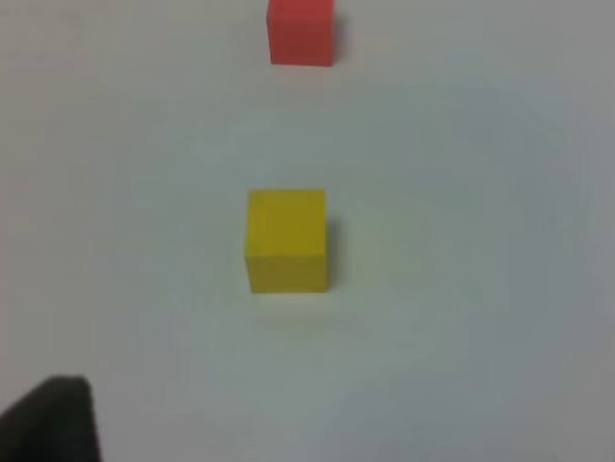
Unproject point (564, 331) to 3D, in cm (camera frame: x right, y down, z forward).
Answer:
(12.7, 5.0, 37.1)

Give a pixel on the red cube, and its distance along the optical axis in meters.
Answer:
(301, 19), 0.449 meters

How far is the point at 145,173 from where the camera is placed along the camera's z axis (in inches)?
16.99

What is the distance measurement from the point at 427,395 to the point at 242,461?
90mm

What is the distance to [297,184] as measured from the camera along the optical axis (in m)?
0.43

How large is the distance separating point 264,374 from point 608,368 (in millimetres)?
164

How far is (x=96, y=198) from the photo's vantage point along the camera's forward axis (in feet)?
1.38

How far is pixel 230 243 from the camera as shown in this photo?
40.3 centimetres

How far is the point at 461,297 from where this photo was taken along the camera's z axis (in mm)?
383

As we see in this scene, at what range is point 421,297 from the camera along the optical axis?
383 millimetres

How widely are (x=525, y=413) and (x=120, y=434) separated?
0.605ft

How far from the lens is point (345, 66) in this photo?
1.572 ft

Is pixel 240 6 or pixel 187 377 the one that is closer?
pixel 187 377

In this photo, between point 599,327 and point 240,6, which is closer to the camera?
point 599,327

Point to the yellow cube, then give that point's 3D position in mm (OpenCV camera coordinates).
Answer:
(287, 240), at (-10, 4, 354)

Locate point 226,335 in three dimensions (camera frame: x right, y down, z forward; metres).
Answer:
(-0.040, 0.051, 0.373)

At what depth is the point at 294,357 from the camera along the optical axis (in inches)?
14.38

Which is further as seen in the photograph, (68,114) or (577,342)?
(68,114)

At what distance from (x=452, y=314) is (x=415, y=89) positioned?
0.16 meters
